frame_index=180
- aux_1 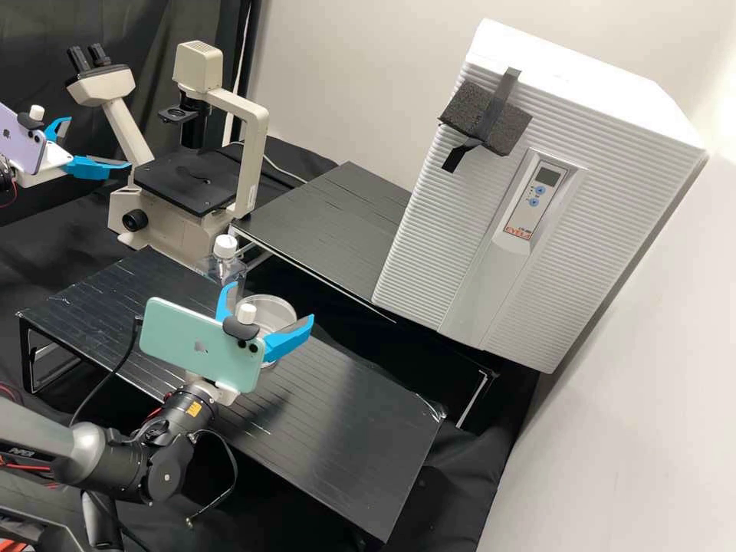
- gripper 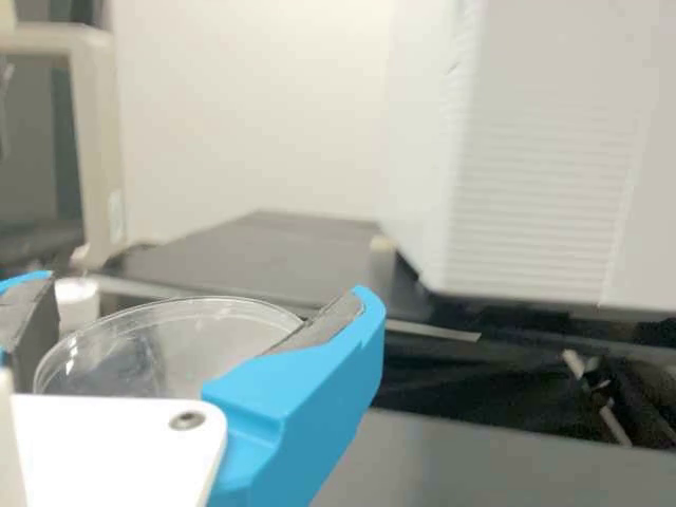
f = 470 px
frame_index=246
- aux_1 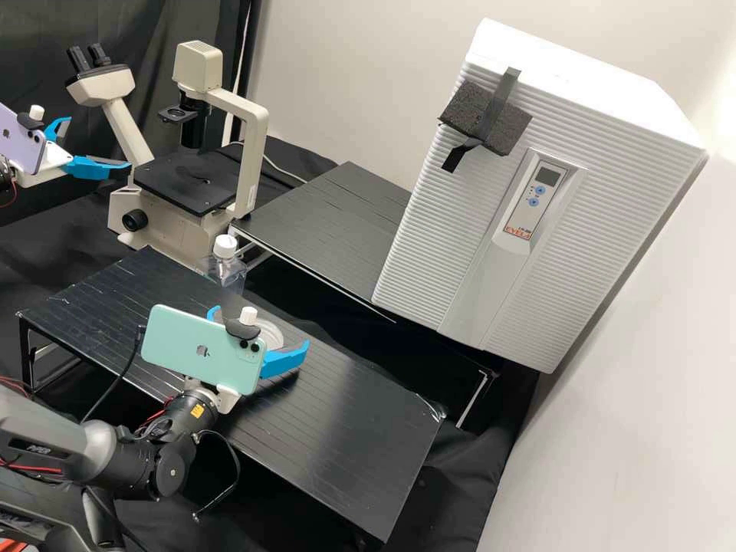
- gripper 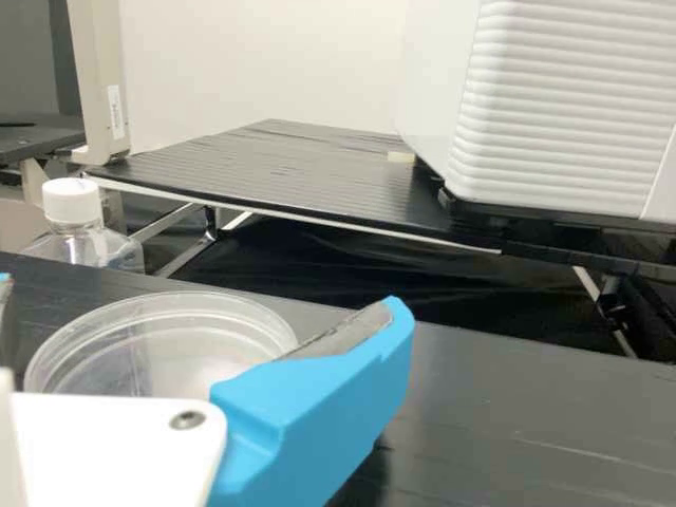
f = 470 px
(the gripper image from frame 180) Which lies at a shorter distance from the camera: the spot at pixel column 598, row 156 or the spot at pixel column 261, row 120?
Going with the spot at pixel column 598, row 156.

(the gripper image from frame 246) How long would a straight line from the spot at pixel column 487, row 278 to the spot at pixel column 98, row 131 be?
That's roughly 54.6 cm.

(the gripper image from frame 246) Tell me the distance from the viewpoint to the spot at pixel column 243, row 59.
It's roughly 109.9 cm from the lens.

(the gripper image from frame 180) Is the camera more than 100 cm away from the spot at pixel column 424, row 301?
no

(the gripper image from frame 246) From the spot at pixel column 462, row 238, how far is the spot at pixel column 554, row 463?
It comes to 26.2 cm.

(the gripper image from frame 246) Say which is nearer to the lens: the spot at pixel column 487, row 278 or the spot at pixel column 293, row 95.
It looks like the spot at pixel column 487, row 278 is nearer.

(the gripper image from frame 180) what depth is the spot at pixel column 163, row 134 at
Maybe 120.4 cm.

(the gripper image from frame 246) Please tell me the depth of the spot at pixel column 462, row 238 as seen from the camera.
Estimated at 41.5 cm.

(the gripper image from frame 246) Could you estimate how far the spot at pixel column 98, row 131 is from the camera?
45.7 cm from the camera.

